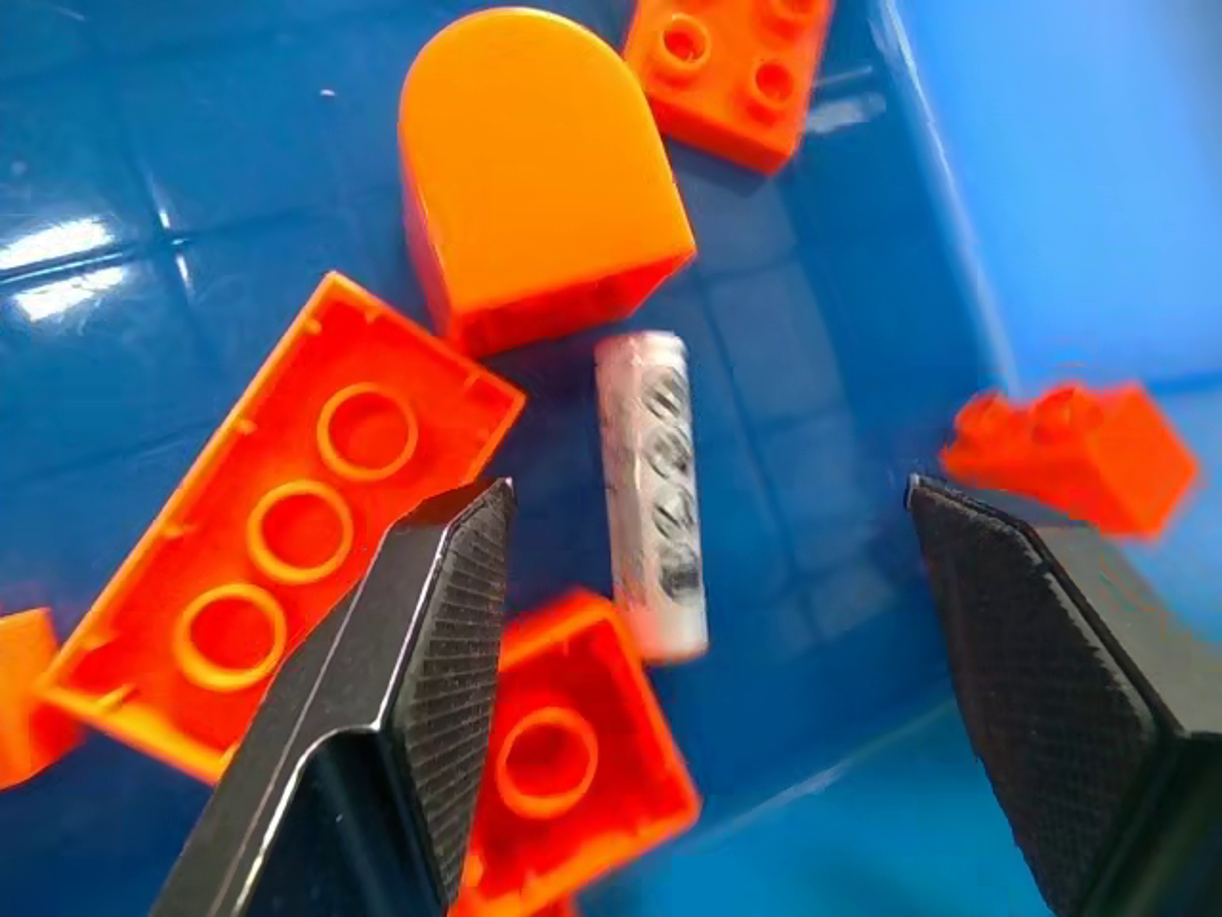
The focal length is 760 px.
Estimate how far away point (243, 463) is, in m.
0.104
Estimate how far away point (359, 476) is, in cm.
10.4
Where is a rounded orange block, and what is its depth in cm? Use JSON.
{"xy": [545, 209], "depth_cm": 9.4}
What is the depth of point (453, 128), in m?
0.092
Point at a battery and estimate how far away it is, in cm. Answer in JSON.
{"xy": [638, 367], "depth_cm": 11.5}
